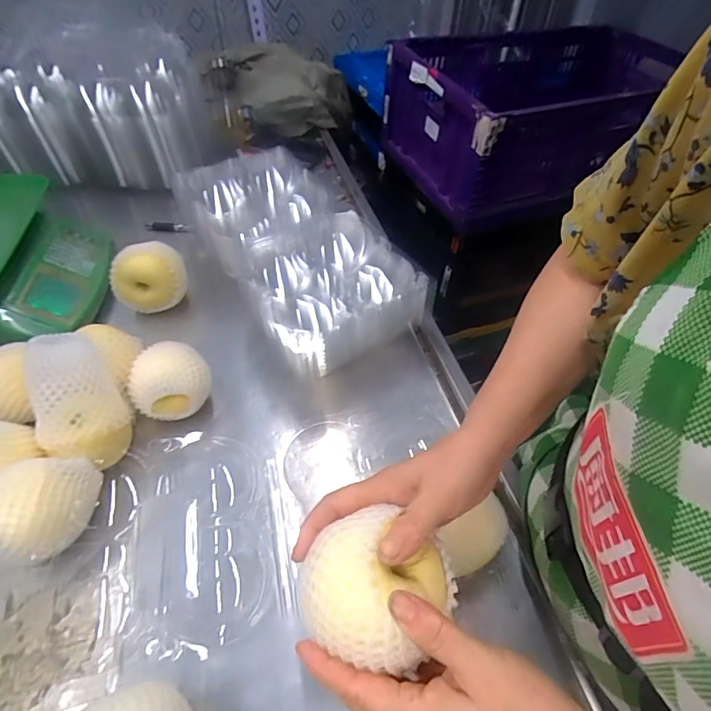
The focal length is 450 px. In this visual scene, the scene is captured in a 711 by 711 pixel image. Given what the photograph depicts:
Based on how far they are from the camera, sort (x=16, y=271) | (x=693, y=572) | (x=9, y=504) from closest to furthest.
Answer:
1. (x=693, y=572)
2. (x=9, y=504)
3. (x=16, y=271)

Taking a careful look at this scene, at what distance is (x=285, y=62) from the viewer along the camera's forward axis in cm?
90.4

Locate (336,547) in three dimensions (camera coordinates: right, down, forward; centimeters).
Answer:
(-1.1, 11.5, 26.8)

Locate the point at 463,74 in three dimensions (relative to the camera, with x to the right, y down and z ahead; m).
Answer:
(0.235, -0.609, 0.971)

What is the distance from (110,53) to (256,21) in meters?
0.327

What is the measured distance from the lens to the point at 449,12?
97.7 cm

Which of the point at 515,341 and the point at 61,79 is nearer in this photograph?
the point at 515,341

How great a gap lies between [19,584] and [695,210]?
611 mm

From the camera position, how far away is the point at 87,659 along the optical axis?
1.281 feet

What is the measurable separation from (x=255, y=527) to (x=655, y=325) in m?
0.366

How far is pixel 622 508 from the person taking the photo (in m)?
0.245

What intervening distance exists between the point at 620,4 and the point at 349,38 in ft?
2.169

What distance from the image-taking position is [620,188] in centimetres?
28.2

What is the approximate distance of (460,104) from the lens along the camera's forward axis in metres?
0.744

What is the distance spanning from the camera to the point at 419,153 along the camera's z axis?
906 mm

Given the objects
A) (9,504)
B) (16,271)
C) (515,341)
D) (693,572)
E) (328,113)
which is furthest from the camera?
(328,113)

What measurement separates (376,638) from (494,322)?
39.01 inches

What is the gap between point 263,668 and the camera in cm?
39.1

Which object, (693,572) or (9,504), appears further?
(9,504)

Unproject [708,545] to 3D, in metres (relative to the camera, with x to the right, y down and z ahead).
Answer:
(0.150, 0.081, 0.190)

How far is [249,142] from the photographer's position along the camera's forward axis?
3.011ft

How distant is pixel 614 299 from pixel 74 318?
633 millimetres

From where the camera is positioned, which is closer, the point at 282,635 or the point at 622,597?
the point at 622,597
